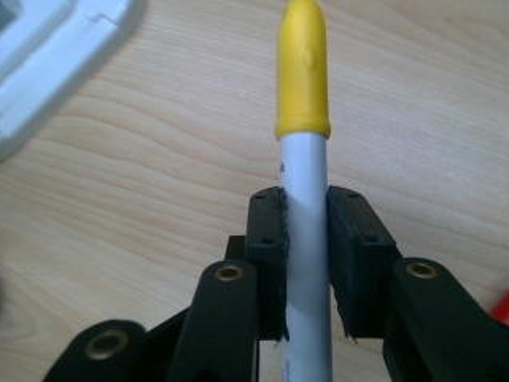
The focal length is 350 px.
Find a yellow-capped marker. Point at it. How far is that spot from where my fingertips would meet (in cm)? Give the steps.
Where the fingertips would meet: pixel (302, 211), depth ≈ 11.2 cm
Yellow-capped marker: pixel (303, 72), depth ≈ 10.2 cm
Forward = object depth - fingertip depth = 10.2 - 11.2 = -1.0 cm
Right of the fingertips ≈ 0.0 cm
Down from the fingertips ≈ -4.1 cm
Total distance = √(forward² + right² + down²) = √((-1.0)² + 0.0² + (-4.1)²) = 4.2 cm
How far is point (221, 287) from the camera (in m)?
0.065
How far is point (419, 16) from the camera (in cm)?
19.4
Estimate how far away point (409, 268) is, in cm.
7.1
